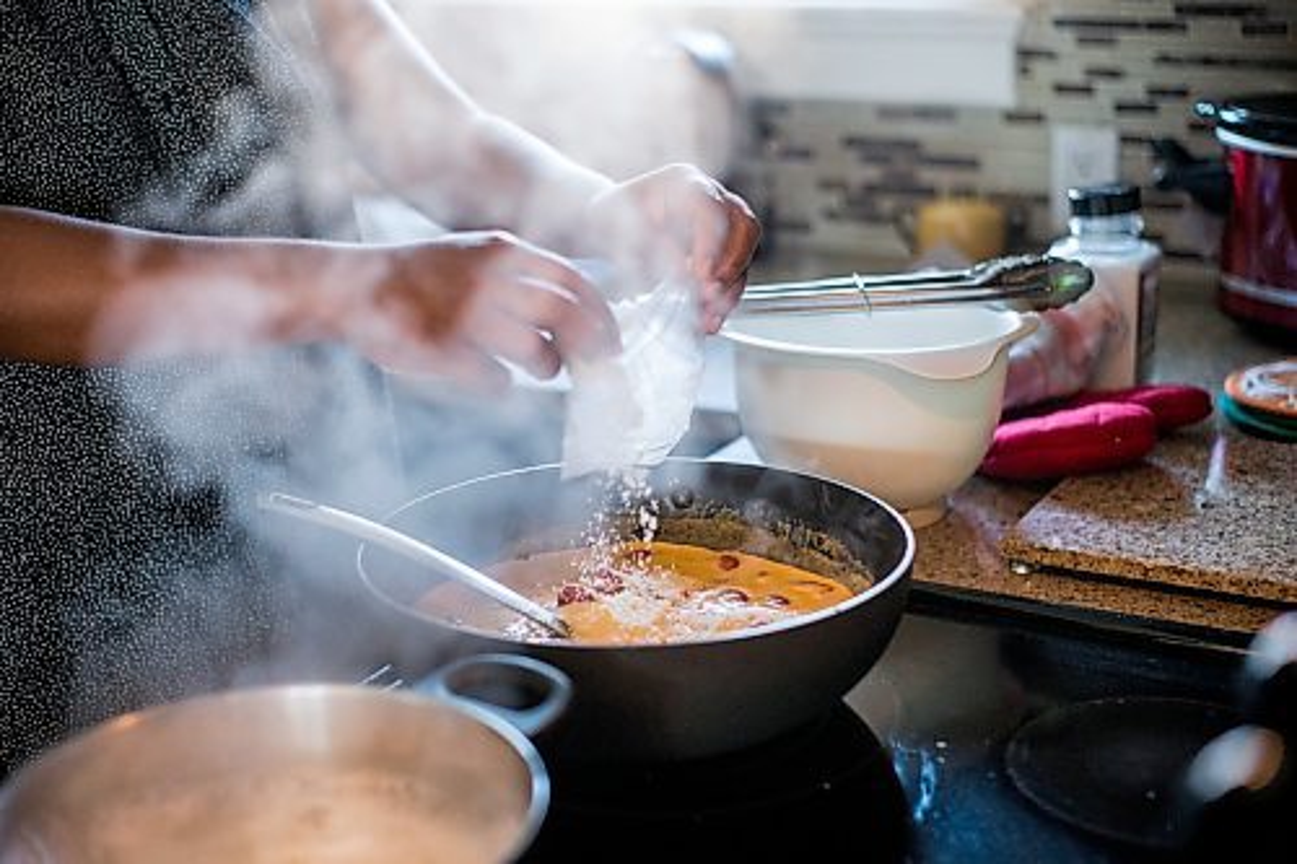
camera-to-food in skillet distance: 1.5 m.
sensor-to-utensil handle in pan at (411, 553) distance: 1.4 m.
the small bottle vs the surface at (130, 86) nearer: The surface at (130, 86).
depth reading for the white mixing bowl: 1.7 m.
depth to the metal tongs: 1.7 m.
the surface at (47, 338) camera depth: 1.4 m.
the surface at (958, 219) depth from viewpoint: 2.3 m.
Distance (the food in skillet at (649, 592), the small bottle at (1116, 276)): 0.5 m.
